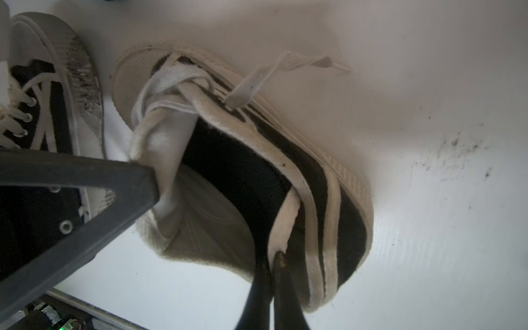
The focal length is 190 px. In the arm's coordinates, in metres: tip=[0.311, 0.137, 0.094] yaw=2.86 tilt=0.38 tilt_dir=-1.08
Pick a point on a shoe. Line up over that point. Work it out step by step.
Shoe: at (52, 116)
Where the gripper would land: (292, 200)
Gap right in the image ≈ -0.238 m
Gap up in the image ≈ 0.073 m
Image right, in the arm's axes = (cos(yaw), sin(yaw)) = (cos(2.86), sin(2.86)) = (-0.961, 0.278)
Image up, in the arm's axes = (-sin(yaw), cos(yaw)) = (-0.278, -0.961)
Move = gap right × image right + gap up × image up = -0.238 × (-0.961, 0.278) + 0.073 × (-0.278, -0.961) = (0.208, -0.136) m
Goal = tip + move = (0.311, 0.137) + (0.208, -0.136) = (0.519, 0.001) m
Distance to move = √(0.208² + (-0.136)²) = 0.249 m
Lined up already (within 0.02 m)? 0.249 ≥ 0.02, so no
